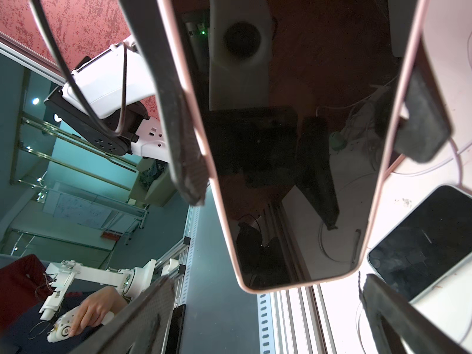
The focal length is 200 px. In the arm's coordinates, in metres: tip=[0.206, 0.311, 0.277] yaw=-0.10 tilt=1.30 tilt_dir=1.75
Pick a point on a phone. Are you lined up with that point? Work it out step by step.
Phone: at (452, 225)
Going straight down, the gripper lands at: (422, 333)
Error right in the picture ≈ 0.081 m
Error up in the picture ≈ 0.096 m
Picture right, in the arm's axes = (cos(yaw), sin(yaw)) = (cos(-0.10), sin(-0.10)) = (0.995, -0.100)
Picture up, in the arm's axes = (-sin(yaw), cos(yaw)) = (0.100, 0.995)
Move = error right × picture right + error up × picture up = 0.081 × (0.995, -0.100) + 0.096 × (0.100, 0.995) = (0.090, 0.087) m
New position = tip + move = (0.206, 0.311) + (0.090, 0.087) = (0.296, 0.398) m
Length of the move = √(0.090² + 0.087²) = 0.125 m
Lined up (within 0.02 m)? 0.125 ≥ 0.02, so no
